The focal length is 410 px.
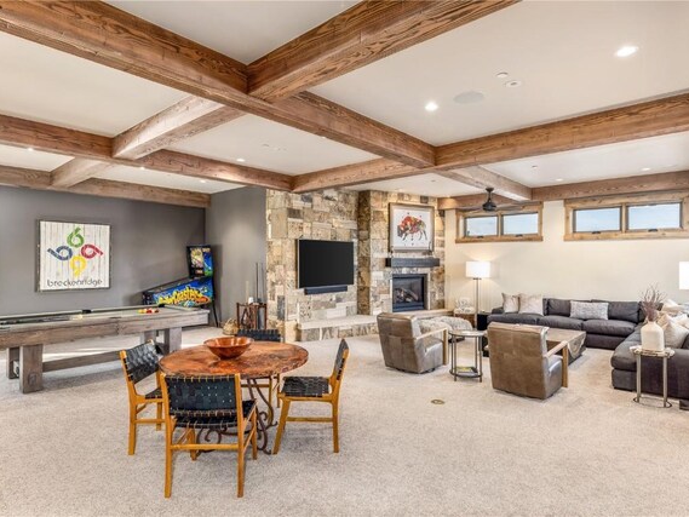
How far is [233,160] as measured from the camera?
608cm

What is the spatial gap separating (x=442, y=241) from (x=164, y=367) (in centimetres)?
796

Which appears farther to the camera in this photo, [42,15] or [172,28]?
[172,28]

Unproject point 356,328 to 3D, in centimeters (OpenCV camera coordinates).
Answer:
(23, 134, 786)

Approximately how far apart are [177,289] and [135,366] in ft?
18.2

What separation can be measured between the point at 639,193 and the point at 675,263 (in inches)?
53.0

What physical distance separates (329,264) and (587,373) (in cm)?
459

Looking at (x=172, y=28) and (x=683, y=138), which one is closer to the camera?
(x=172, y=28)

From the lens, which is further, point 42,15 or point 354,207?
point 354,207

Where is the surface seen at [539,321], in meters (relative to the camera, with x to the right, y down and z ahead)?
(3.61, 1.16, 7.59)

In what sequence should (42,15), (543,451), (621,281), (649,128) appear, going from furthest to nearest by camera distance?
(621,281) > (649,128) > (543,451) > (42,15)

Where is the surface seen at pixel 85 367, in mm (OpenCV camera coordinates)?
(-3559, 1498, 5678)

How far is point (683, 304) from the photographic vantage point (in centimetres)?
679

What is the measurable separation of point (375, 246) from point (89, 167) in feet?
17.0

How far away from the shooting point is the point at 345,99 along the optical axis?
383 centimetres

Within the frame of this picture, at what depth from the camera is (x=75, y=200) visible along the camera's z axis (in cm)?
764

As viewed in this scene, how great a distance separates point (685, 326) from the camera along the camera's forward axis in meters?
4.88

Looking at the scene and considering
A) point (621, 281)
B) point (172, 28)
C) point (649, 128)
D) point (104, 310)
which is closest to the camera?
point (172, 28)

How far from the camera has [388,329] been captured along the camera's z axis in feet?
17.5

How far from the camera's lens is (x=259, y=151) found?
5.60 metres

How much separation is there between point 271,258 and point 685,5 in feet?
20.7

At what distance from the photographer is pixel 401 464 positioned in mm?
2953

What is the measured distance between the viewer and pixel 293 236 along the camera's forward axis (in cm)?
750
